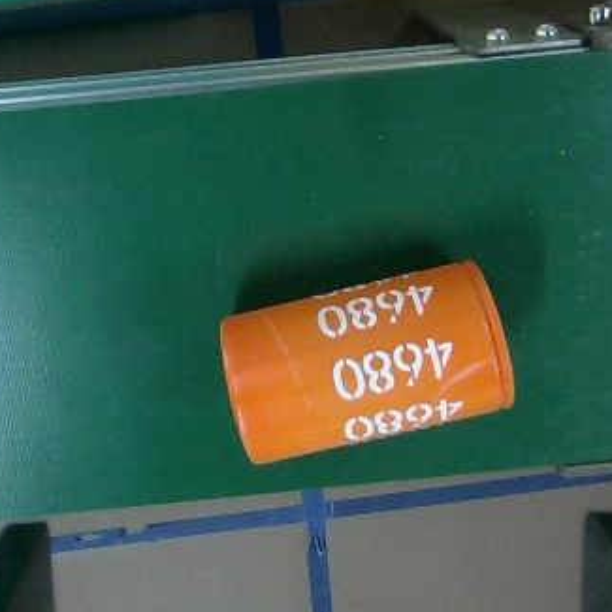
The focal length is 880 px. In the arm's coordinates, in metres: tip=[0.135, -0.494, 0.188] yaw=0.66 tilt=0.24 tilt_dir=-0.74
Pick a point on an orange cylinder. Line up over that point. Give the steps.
Orange cylinder: at (403, 353)
Spot straight below the gripper: (267, 270)
Offset right in the image: about 0.037 m
Offset up in the image: about -0.013 m
Image right, in the arm's axes = (cos(yaw), sin(yaw)) = (cos(0.66), sin(0.66)) = (0.790, 0.613)
Image up, in the arm's axes = (-sin(yaw), cos(yaw)) = (-0.613, 0.790)
Move = offset right * image right + offset up * image up = 0.037 * (0.790, 0.613) + (-0.013) * (-0.613, 0.790) = (0.037, 0.012) m
Target = tip + move = (0.135, -0.494) + (0.037, 0.012) = (0.172, -0.482) m
Length of the move = sqrt(0.037^2 + 0.012^2) = 0.039 m
Lined up before moving (within 0.02 m)? 0.039 >= 0.02, so no
